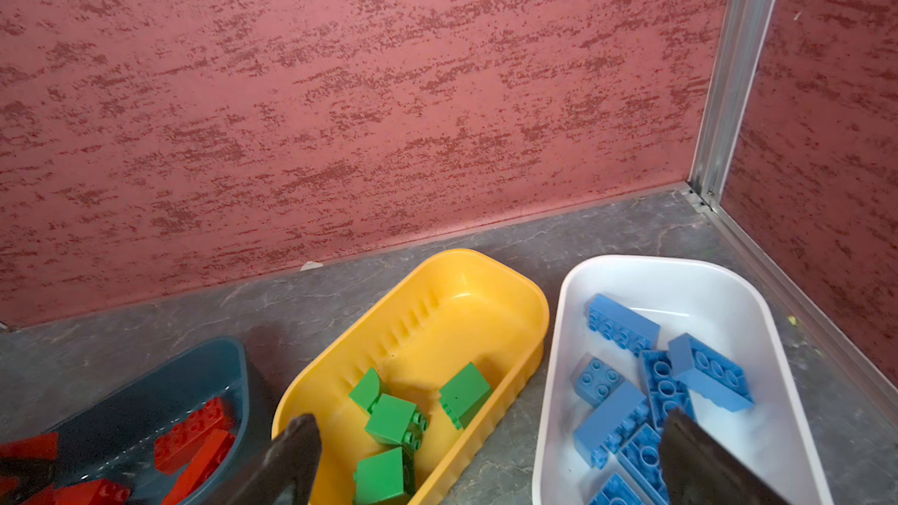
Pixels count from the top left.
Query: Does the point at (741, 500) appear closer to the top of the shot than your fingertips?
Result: nope
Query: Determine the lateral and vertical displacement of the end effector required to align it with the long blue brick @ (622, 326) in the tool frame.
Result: right: 13.3 cm and down: 13.0 cm
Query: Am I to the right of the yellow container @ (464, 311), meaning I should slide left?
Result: yep
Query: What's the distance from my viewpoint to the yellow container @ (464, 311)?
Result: around 41.2 cm
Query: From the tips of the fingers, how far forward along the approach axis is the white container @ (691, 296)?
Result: around 21.4 cm
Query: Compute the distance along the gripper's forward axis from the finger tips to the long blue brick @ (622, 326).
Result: around 19.4 cm
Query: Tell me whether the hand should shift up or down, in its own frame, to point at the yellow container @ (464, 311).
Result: down
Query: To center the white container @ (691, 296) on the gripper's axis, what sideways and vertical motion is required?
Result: right: 20.5 cm and down: 11.3 cm
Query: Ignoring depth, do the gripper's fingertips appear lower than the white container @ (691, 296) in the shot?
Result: yep
